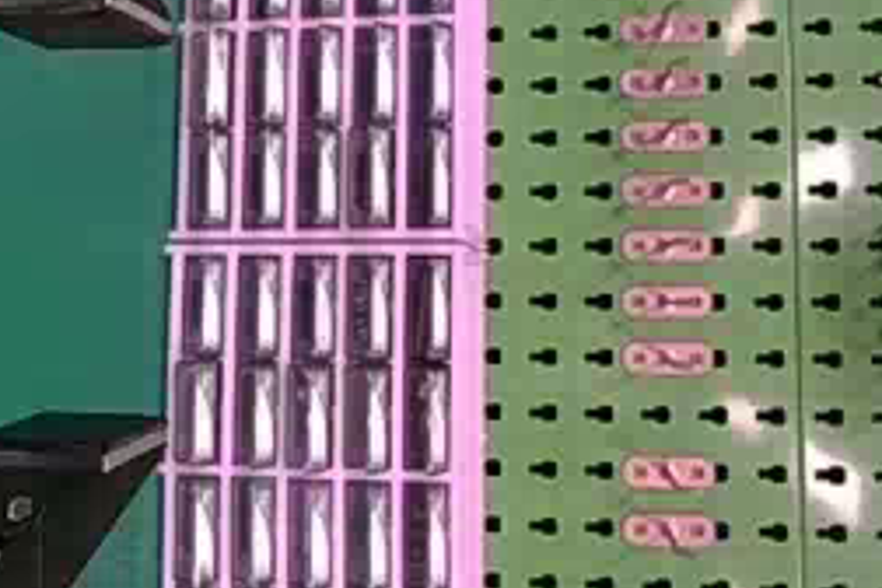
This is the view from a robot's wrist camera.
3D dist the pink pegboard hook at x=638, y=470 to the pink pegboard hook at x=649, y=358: 0.098 metres
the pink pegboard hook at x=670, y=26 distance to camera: 0.694 metres
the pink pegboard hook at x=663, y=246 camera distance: 0.677 metres
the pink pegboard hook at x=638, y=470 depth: 0.660 metres
